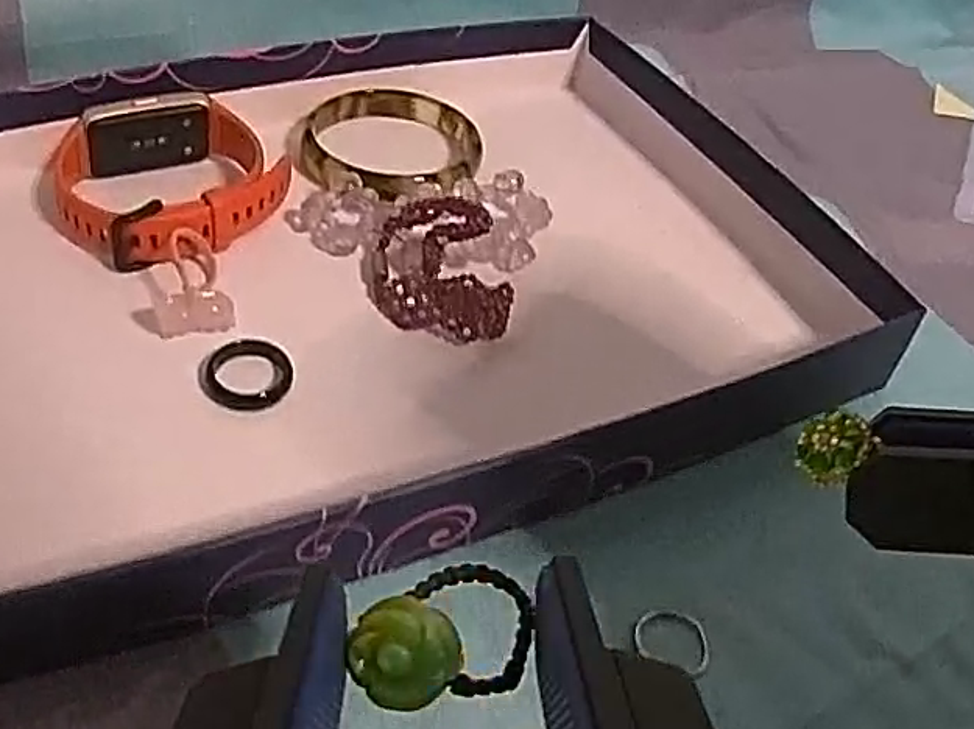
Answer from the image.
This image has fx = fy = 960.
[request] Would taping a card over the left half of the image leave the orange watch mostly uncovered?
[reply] no
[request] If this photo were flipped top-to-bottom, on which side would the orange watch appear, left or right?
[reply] left
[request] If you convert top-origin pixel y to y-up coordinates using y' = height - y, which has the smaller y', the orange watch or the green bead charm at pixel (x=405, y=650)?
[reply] the green bead charm
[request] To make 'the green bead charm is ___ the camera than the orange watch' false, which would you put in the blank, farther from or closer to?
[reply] farther from
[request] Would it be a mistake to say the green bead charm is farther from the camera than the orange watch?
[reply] yes
